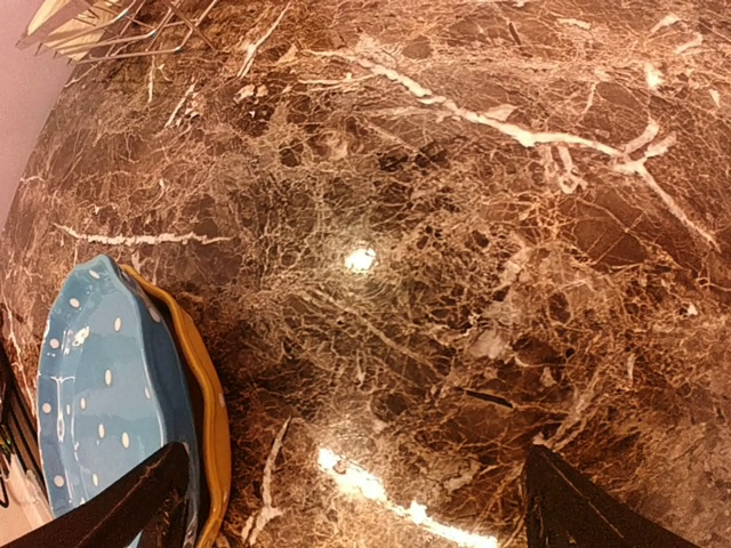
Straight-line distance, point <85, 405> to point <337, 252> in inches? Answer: Approximately 6.9 inches
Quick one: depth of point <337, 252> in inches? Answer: Approximately 6.6 inches
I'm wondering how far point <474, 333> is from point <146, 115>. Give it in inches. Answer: Approximately 11.7 inches
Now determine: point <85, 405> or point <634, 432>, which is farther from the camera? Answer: Point <85, 405>
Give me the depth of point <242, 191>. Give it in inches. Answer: Approximately 7.9 inches
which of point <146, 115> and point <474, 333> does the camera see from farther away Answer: Point <146, 115>
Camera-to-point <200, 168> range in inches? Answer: Approximately 8.7 inches
